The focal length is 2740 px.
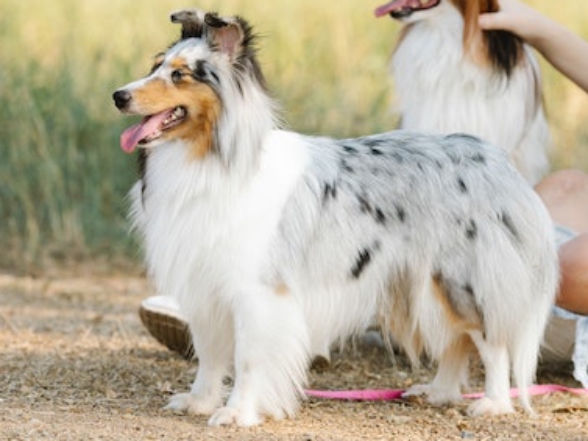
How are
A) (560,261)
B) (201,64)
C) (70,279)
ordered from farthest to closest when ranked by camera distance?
(70,279)
(560,261)
(201,64)

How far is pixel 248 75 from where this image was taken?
683cm

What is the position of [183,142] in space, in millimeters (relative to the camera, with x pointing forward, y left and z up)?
(6840, 276, 194)

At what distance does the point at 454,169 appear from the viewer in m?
7.31

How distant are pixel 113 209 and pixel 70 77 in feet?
2.95

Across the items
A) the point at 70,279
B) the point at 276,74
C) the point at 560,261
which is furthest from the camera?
the point at 276,74

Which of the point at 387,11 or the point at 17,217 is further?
the point at 17,217

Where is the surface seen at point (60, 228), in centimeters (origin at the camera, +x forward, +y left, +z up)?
(1232, 105, -3)

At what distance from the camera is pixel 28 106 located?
13.0 metres

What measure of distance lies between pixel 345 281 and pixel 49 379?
1.24 meters

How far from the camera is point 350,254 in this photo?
7.05m

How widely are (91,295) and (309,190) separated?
163 inches

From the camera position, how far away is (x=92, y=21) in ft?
54.3

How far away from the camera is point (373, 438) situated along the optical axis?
22.6 ft

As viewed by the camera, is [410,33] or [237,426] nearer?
[237,426]

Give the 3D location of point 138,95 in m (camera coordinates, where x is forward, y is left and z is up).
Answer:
(6.57, 0.37, 0.30)

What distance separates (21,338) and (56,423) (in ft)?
7.58

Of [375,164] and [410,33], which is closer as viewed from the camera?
[375,164]

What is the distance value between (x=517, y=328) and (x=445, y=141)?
555 mm

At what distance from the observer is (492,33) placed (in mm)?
8728

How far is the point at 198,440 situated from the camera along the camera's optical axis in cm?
661

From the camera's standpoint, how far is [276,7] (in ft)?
56.6

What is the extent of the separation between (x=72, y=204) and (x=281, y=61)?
326 cm
